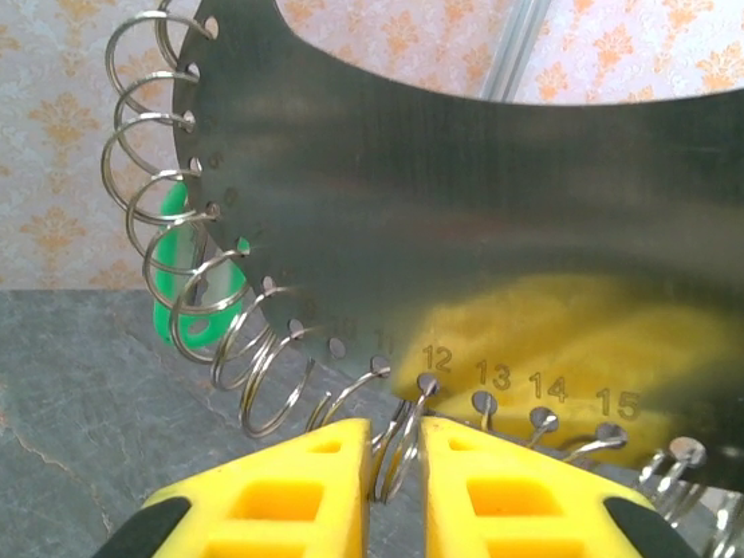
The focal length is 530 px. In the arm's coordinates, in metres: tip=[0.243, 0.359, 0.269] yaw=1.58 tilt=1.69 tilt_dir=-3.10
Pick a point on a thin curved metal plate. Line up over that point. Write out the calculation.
Thin curved metal plate: at (595, 263)
Spot straight below the gripper: (398, 442)
Error right in the picture ≈ 0.018 m
Error up in the picture ≈ -0.003 m
Picture right, in the arm's axes = (cos(yaw), sin(yaw)) = (cos(1.58), sin(1.58)) = (-0.009, 1.000)
Picture up, in the arm's axes = (-sin(yaw), cos(yaw)) = (-1.000, -0.009)
Move = error right × picture right + error up × picture up = 0.018 × (-0.009, 1.000) + (-0.003) × (-1.000, -0.009) = (0.003, 0.018) m
Target = tip + move = (0.243, 0.359) + (0.003, 0.018) = (0.246, 0.377) m
Distance to move = √(0.003² + 0.018²) = 0.018 m
Already lined up (within 0.02 m)? 0.018 < 0.02, so yes
